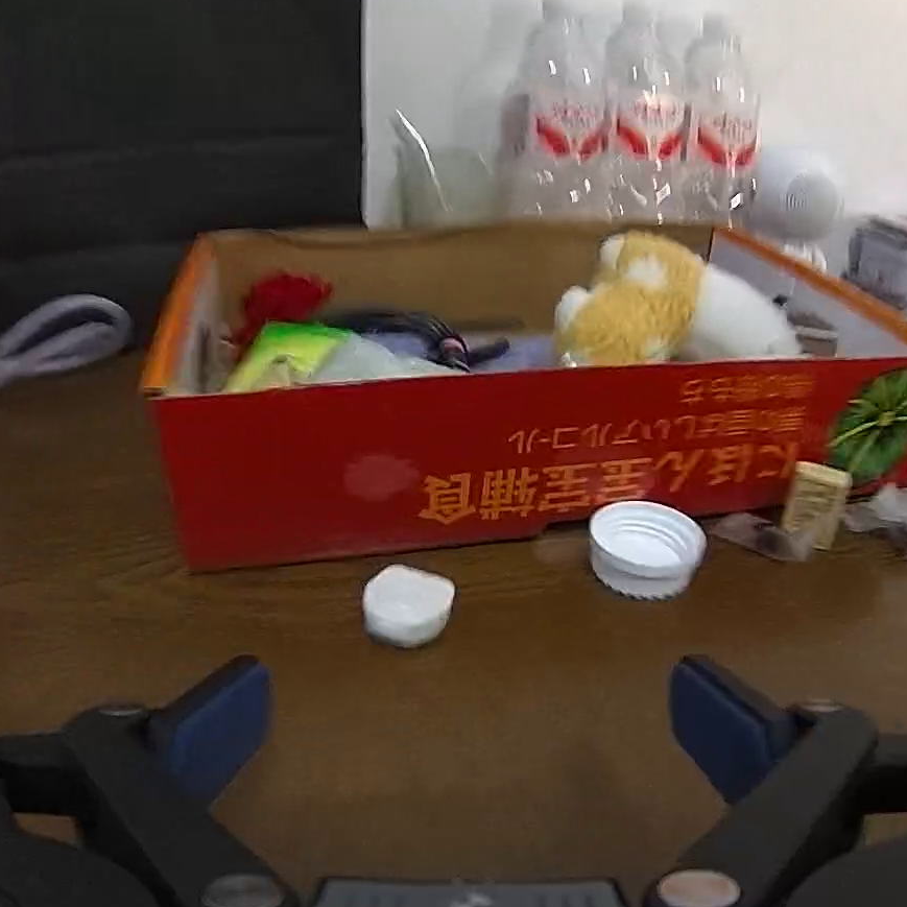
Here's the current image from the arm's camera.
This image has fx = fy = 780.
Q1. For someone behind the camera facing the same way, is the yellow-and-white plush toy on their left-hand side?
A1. No.

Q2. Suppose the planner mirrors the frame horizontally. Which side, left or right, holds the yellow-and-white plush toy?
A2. Left.

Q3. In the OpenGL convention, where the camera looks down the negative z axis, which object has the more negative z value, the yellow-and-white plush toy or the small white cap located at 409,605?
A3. The yellow-and-white plush toy.

